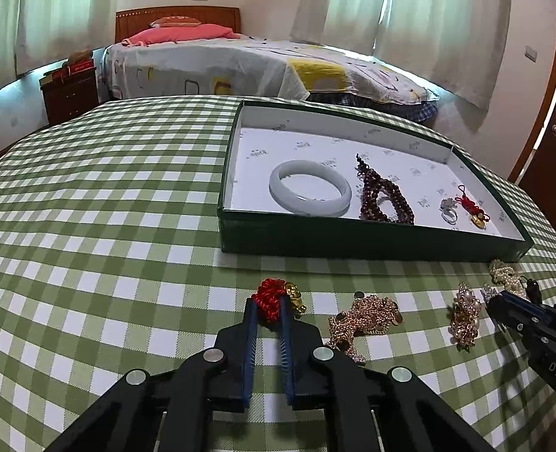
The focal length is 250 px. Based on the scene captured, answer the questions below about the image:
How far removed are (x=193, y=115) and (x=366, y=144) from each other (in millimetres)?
242

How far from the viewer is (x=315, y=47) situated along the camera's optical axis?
1496 millimetres

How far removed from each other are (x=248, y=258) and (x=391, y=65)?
6.245 ft

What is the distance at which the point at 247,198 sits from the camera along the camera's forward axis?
0.194 m

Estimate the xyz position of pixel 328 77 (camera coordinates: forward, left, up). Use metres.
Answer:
(0.578, -0.136, 0.394)

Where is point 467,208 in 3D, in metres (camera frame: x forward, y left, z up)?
(0.247, -0.232, 0.026)

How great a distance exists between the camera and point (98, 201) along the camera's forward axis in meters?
0.172

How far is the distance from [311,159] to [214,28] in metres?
2.231

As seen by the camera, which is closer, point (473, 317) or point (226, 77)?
point (473, 317)

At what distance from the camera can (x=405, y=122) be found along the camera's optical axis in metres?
0.525

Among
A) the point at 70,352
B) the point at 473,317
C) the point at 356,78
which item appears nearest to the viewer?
the point at 70,352

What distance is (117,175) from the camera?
0.200 metres

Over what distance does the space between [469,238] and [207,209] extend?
20.5cm

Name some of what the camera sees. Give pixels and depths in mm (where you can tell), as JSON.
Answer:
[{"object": "green tray", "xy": [369, 242], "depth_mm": 152}, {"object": "gold pendant", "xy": [294, 296]}]

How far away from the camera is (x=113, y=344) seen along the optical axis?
99 millimetres

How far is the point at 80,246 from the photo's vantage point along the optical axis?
138 mm

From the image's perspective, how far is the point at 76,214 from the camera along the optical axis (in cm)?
15.9

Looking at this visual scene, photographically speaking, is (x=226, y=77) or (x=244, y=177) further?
(x=226, y=77)
